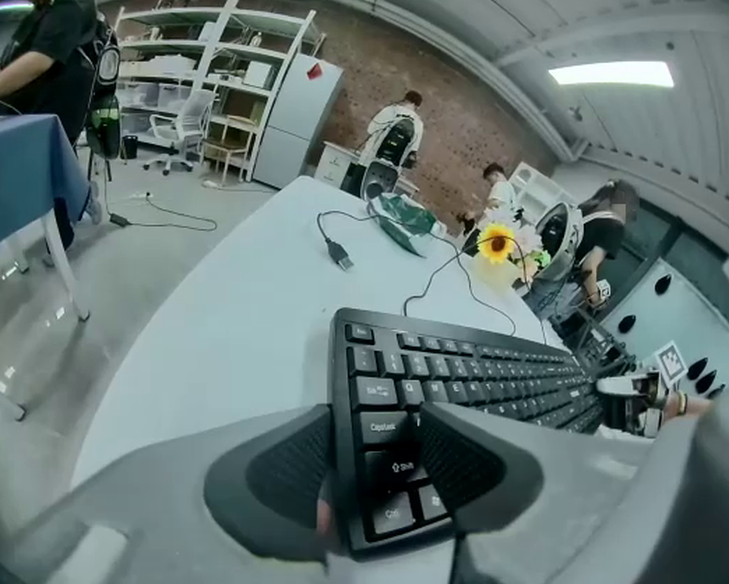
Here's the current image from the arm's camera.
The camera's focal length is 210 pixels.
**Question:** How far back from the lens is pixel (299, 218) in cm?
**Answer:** 28.5

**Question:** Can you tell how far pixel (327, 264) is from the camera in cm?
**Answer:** 23.2

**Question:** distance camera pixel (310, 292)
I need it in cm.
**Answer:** 18.7

